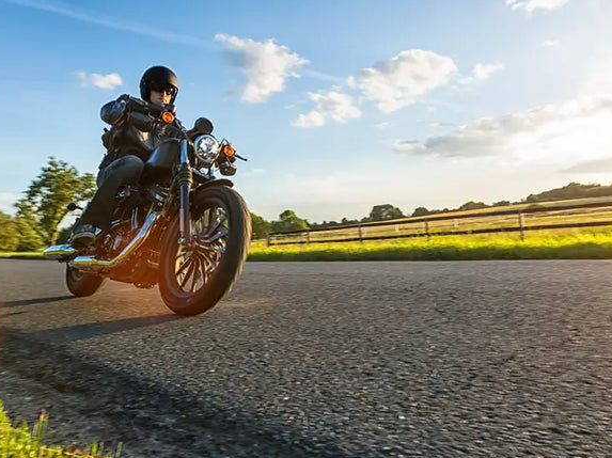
The longest side of the spoked wheel near (205, 252) is approximately 0.7 m.
The motorcycle near (170, 222) is approximately 0.9 m in width.
Comparing how far the black pant and the spoked wheel near (205, 252) are from the camera, the nearer is the spoked wheel.
Comparing how far the motorcycle rider near (124, 149) and the front fork are from the camera, the farther is the motorcycle rider.
